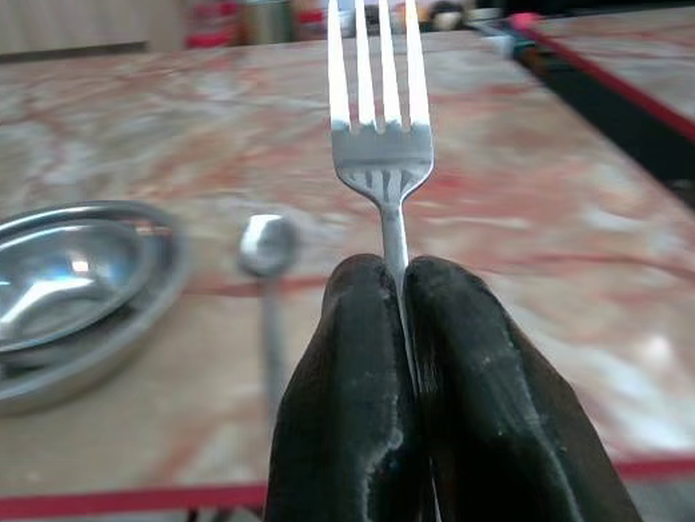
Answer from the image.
camera-nearest of the spot at (340, 103) and the spot at (570, 277) ... spot at (340, 103)
distance camera to the fork at (382, 156) (inches) ... 5
farther one between the spot at (654, 301) and the spot at (290, 72) ... spot at (290, 72)
farther-by the spot at (599, 367) vs the spot at (371, 370) (inches) ... 9
camera depth of the spot at (79, 269) (inches) ... 14
